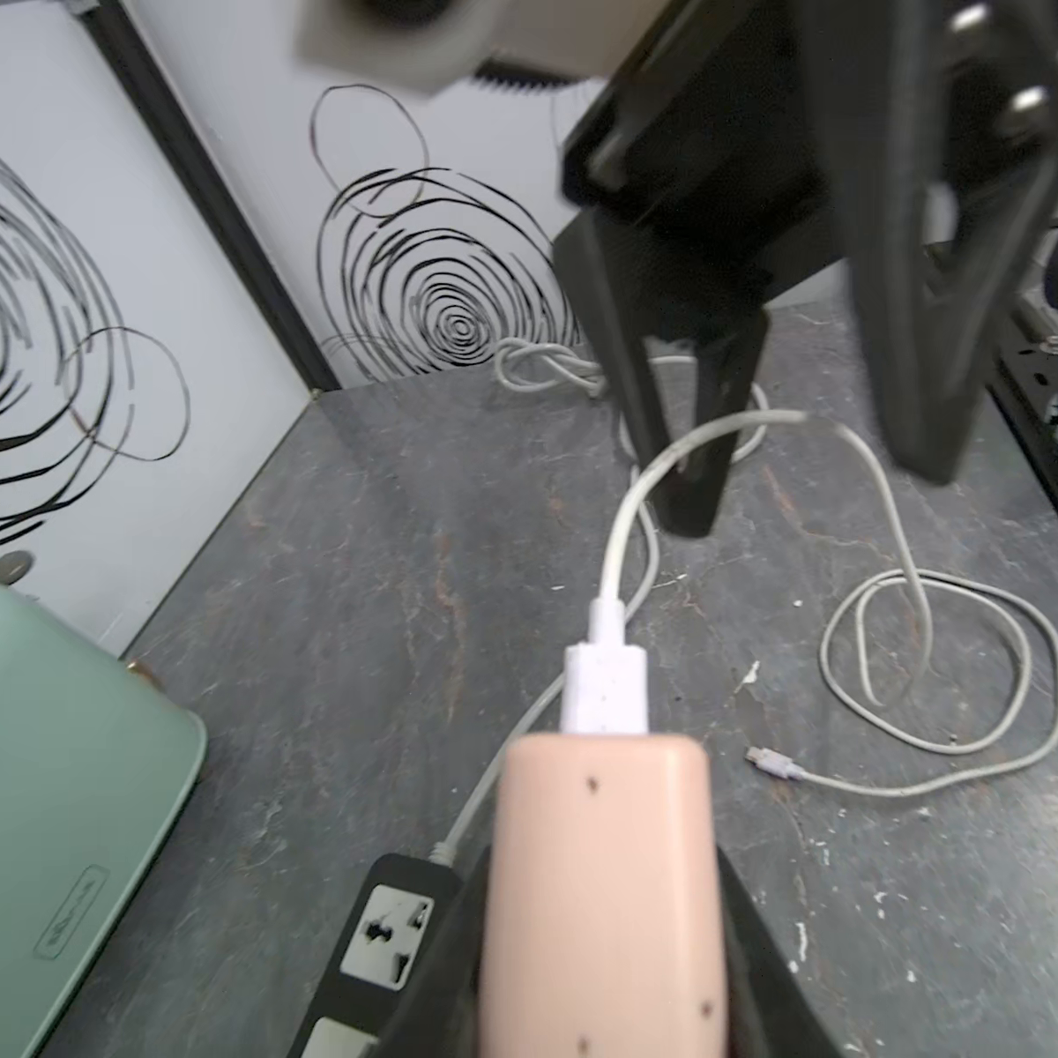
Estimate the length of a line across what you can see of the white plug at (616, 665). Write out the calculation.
Real size ~ 1.4 cm
Edges: (565, 665), (646, 665)
Apparent size = 646 - 565 = 81 px
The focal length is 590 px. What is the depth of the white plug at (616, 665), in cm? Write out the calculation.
Distance from the camera = focal length * real size / apparent size = 590 * 1.4 / 81 = 10.2 cm
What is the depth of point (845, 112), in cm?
9.4
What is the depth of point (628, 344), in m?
0.146
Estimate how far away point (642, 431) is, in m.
0.145
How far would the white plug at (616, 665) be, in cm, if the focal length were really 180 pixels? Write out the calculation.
Distance from the camera = focal length * real size / apparent size = 180 * 1.4 / 81 = 3.1 cm
